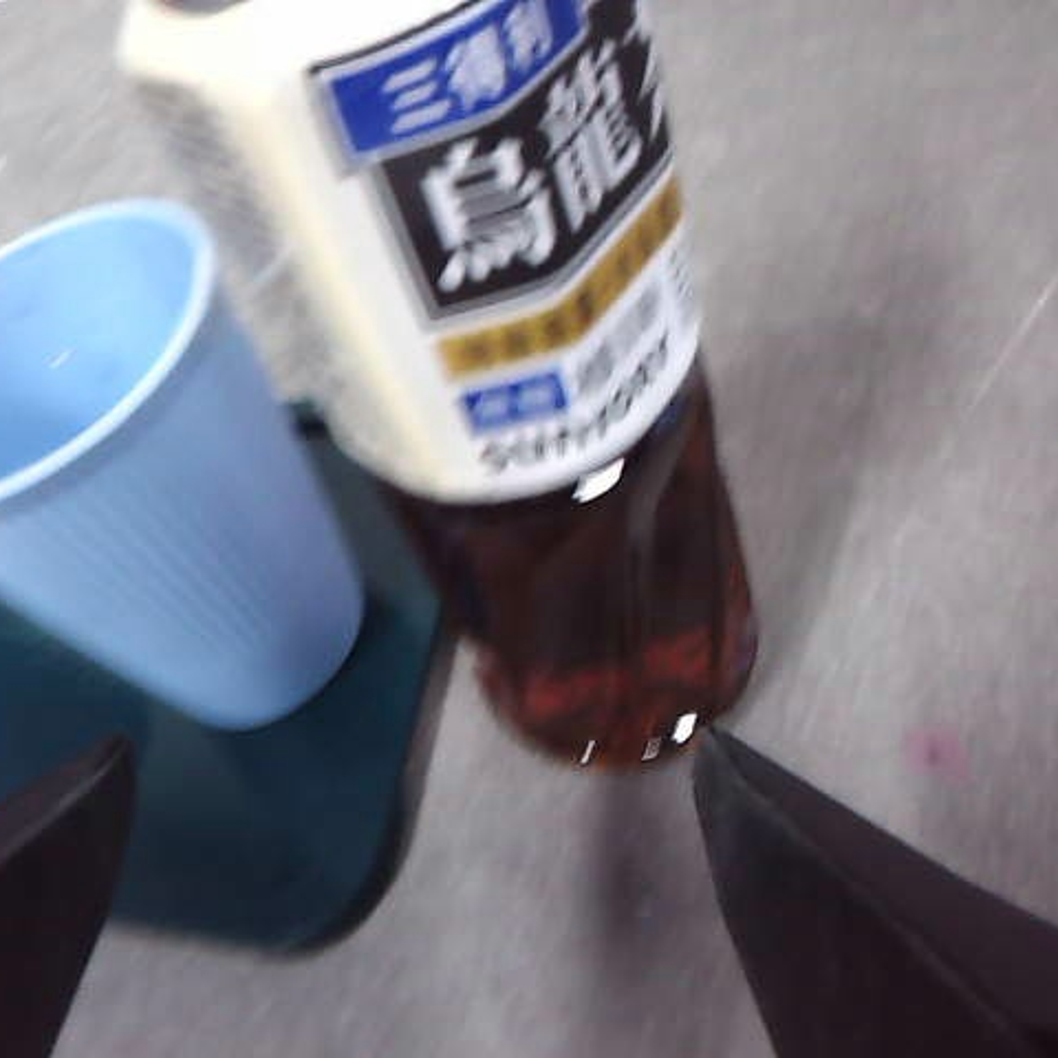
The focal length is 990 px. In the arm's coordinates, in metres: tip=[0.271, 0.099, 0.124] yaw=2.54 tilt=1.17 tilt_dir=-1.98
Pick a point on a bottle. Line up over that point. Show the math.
Bottle: at (461, 177)
Going straight down, the gripper lands at: (617, 1012)
Gap right in the image ~ 0.027 m (measured parallel to the ground, though from here the point appears left of the landing spot)
Gap up in the image ~ 0.034 m
Image right, in the arm's axes = (cos(yaw), sin(yaw)) = (cos(2.54), sin(2.54)) = (-0.824, 0.566)
Image up, in the arm's axes = (-sin(yaw), cos(yaw)) = (-0.566, -0.824)
Move = gap right * image right + gap up * image up = 0.027 * (-0.824, 0.566) + 0.034 * (-0.566, -0.824) = (-0.041, -0.013) m
New position = tip + move = (0.271, 0.099) + (-0.041, -0.013) = (0.230, 0.086) m
Length of the move = sqrt((-0.041)**2 + (-0.013)**2) = 0.043 m
Already lined up (within 0.02 m)? 0.043 >= 0.02, so no
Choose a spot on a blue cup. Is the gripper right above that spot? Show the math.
Blue cup: at (25, 375)
Going straight down, the gripper lands at: (617, 1012)
Gap right in the image ~ -0.098 m
Gap up in the image ~ 0.122 m
Image right, in the arm's axes = (cos(yaw), sin(yaw)) = (cos(2.54), sin(2.54)) = (-0.824, 0.566)
Image up, in the arm's axes = (-sin(yaw), cos(yaw)) = (-0.566, -0.824)
Move = gap right * image right + gap up * image up = -0.098 * (-0.824, 0.566) + 0.122 * (-0.566, -0.824) = (0.012, -0.156) m
New position = tip + move = (0.271, 0.099) + (0.012, -0.156) = (0.283, -0.057) m
Length of the move = sqrt(0.012**2 + (-0.156)**2) = 0.156 m
Lined up (within 0.02 m)? 0.156 >= 0.02, so no
